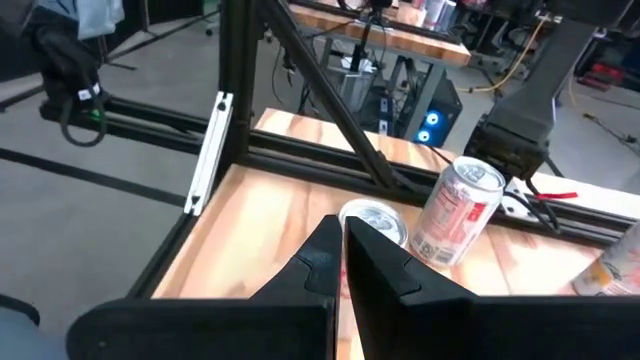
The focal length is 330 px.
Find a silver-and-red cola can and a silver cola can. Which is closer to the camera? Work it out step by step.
Silver-and-red cola can: at (465, 198), depth ≈ 32.4 cm
Silver cola can: at (374, 213), depth ≈ 25.3 cm
Comparison: 25.3 < 32.4
Closer to the camera: silver cola can
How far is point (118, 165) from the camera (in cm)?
161.0
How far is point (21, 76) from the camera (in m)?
2.015
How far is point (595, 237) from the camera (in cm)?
46.8
